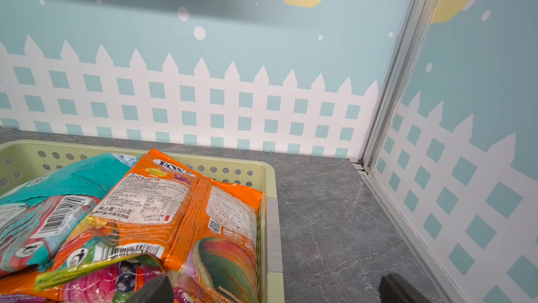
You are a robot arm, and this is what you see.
Operator: Determine how far the end effector tips are from the teal bag at (x=74, y=181).
Robot: Close to 19.2 cm.
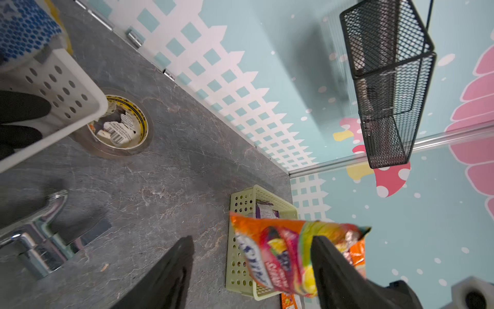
Operator: Determine how far the end effector tips are from the tape roll at (x=120, y=125).
Robot: Close to 26.9 cm.
